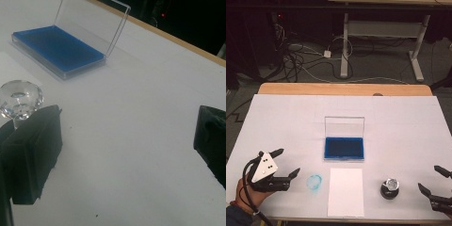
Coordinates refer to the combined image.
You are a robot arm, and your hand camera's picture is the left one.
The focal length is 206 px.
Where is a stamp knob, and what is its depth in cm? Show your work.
Location: (18, 99)
Edges: (1, 113), (34, 85)
Apparent span = √((34 − 1)² + (113 − 85)²) = 43 px
True span ≈ 3.2 cm
Distance = focal length × true span ÷ apparent span = 206 × 3.2 ÷ 43 = 15.3 cm
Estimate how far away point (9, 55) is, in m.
0.31
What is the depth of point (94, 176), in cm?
19.0
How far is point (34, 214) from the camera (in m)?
0.16
